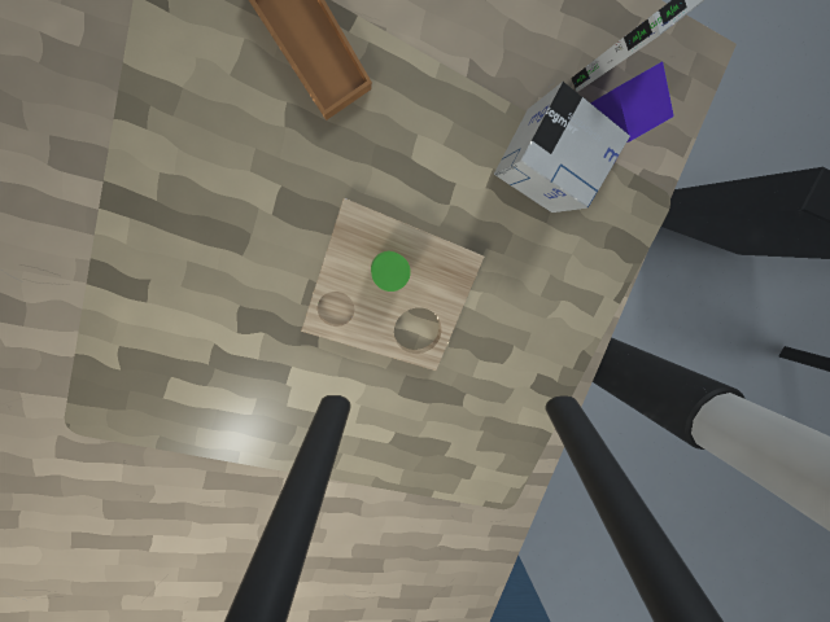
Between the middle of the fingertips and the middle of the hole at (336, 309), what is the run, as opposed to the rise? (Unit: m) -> About 0.061 meters.
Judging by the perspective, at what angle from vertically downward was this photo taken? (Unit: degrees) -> About 17 deg.
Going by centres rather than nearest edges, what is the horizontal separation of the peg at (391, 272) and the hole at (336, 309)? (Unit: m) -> About 0.060 meters.
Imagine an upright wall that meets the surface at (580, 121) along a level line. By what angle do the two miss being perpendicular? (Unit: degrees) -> About 0 deg.
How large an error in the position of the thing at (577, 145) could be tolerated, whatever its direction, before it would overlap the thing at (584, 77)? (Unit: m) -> About 0.036 meters.
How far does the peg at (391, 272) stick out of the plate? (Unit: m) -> About 0.024 meters.
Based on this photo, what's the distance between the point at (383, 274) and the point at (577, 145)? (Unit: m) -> About 0.179 meters.
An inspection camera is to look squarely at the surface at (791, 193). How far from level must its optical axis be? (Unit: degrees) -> About 0 deg.
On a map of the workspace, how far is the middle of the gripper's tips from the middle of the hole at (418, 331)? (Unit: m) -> About 0.025 meters.
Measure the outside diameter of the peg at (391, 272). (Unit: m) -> About 0.032 meters.
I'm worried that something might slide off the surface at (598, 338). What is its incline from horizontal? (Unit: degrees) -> About 2 deg.
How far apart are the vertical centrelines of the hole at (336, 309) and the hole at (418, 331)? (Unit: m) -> About 0.079 meters.
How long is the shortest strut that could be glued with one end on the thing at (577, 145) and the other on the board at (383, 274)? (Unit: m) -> About 0.068 meters.
